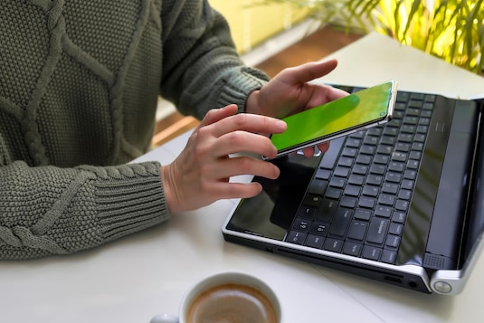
The longest visible dimension of the smartphone is 169 millimetres.
The z-distance from the camera to the smartphone is 1044 millimetres.
